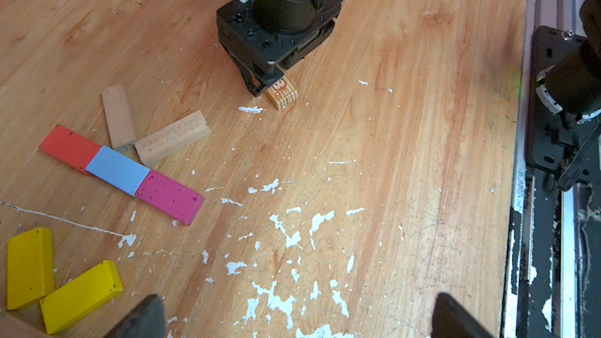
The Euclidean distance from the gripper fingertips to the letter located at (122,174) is 27 centimeters.
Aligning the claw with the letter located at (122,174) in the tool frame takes 18 centimeters left and 8 centimeters down.
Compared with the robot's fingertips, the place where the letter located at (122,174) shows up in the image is higher.
